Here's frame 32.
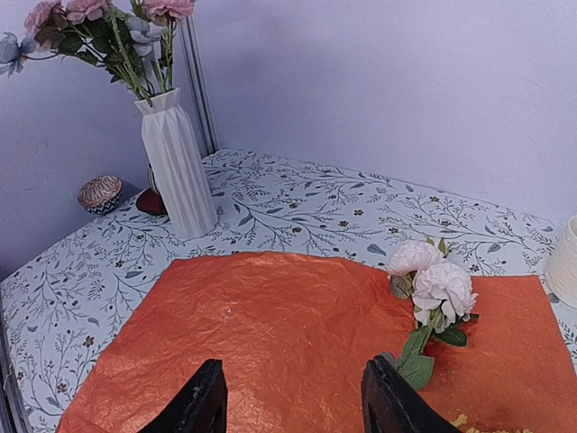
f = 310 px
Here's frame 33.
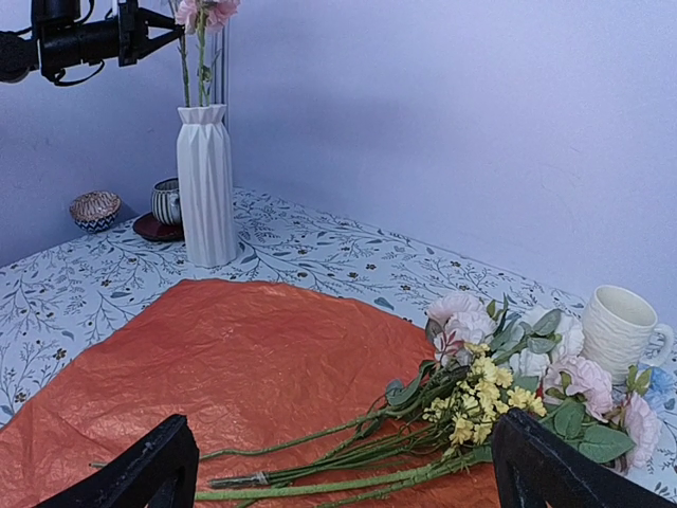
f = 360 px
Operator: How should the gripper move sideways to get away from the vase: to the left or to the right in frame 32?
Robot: right
